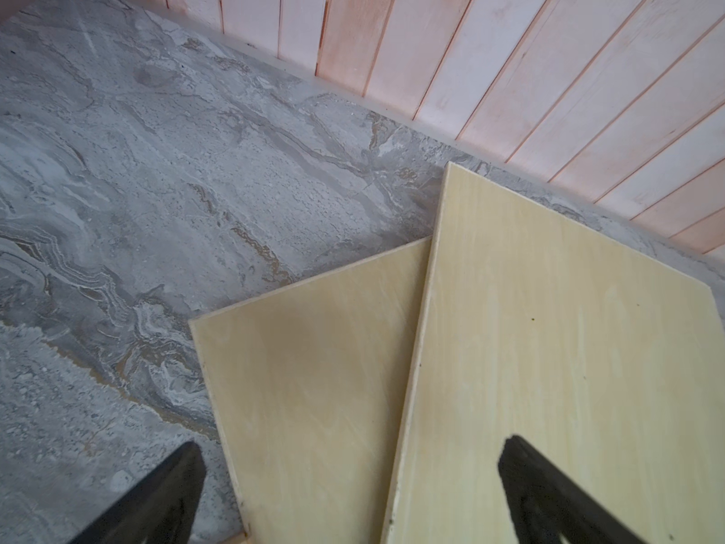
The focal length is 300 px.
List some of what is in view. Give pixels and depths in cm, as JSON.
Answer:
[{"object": "top board", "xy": [585, 352], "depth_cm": 22.8}]

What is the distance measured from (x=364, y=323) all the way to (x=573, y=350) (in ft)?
0.51

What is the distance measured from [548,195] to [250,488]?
412 mm

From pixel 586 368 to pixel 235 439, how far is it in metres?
0.24

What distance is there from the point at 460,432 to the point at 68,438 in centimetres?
22.6

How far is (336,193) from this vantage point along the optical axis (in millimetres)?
296

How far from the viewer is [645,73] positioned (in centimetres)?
31.2

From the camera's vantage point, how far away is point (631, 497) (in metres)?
0.19

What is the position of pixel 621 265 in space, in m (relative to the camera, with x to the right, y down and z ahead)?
(0.233, -0.005, 0.282)

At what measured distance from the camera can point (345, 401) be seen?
0.19 meters

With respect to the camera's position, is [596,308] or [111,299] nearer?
[111,299]

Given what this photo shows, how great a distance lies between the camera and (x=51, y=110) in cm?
24.7

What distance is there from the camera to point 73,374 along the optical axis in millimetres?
180

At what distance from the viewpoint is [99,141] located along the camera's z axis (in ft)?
0.81

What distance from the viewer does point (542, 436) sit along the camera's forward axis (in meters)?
0.19

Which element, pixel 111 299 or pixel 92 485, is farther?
pixel 111 299

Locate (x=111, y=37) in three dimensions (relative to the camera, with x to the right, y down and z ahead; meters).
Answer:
(-0.249, -0.217, 0.297)
